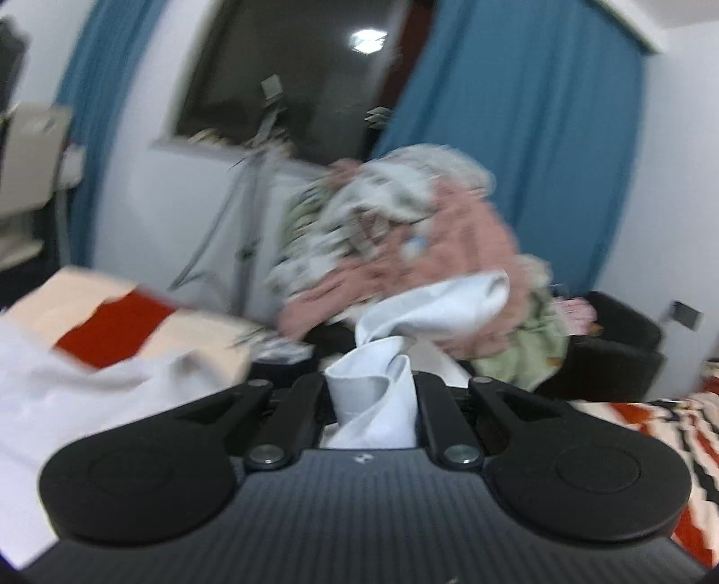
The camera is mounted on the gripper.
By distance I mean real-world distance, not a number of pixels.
**Measure the straight-line distance from the spot at pixel <116, 92> to the spot at pixel <271, 211>.**
The vector from the spot at pixel <116, 92> to the spot at pixel <271, 211> has a length of 1.03 m.

**Which one is farther, camera-wise: the spot at pixel <248, 26> or the spot at pixel <371, 496>?**
Of the spot at pixel <248, 26> and the spot at pixel <371, 496>, the one farther from the camera is the spot at pixel <248, 26>.

**Looking at this photo, what's the depth of the spot at pixel <258, 307>?**
The spot at pixel <258, 307> sits 1.35 m from the camera.

**Give me the range from the camera to the spot at pixel <271, 211>.**
In camera coordinates, the spot at pixel <271, 211> has a depth of 1.27 m.

**Along the viewing direction, how far away is the spot at pixel <116, 92>?**
As far as I can tell, the spot at pixel <116, 92> is 1.06 m from the camera.

**Does the spot at pixel <480, 126> fall at a range of less than 3 m from the camera? Answer yes or no.**
yes

